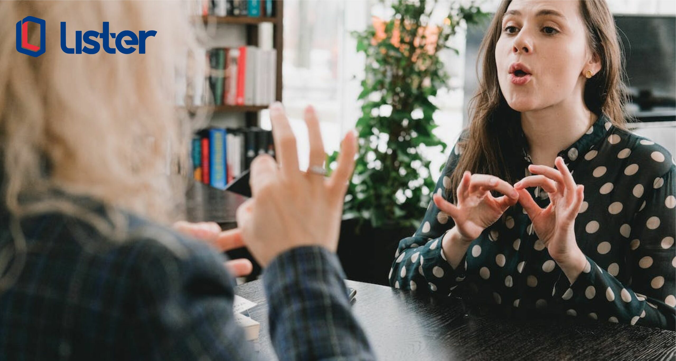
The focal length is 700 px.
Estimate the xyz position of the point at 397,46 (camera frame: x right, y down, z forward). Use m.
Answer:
(0.30, -0.66, 3.46)

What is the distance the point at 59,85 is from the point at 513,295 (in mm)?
1263

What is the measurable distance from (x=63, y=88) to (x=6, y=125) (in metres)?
0.06

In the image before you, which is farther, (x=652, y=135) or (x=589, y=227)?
(x=652, y=135)

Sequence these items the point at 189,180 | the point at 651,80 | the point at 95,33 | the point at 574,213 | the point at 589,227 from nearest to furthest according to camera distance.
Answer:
1. the point at 95,33
2. the point at 574,213
3. the point at 589,227
4. the point at 189,180
5. the point at 651,80

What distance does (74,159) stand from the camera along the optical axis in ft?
1.89

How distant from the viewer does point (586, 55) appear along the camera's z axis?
67.7 inches

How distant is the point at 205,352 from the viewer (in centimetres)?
54

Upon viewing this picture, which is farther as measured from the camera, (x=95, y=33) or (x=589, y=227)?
(x=589, y=227)

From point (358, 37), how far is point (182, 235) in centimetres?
306

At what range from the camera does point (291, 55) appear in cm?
462

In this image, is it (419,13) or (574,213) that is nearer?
(574,213)

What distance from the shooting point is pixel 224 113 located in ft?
13.1

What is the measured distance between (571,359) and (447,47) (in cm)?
246

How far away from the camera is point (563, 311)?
1.52m

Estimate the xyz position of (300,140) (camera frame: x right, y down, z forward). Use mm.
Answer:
(-253, -266, 4699)

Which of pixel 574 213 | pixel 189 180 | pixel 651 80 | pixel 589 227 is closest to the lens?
pixel 574 213

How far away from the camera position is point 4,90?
58 centimetres

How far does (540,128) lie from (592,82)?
0.60ft

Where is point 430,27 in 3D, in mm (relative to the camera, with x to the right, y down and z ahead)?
(462, -766, 3510)

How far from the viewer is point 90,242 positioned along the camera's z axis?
530 millimetres

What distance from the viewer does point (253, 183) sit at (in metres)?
0.75

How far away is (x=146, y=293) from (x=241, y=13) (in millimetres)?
3334
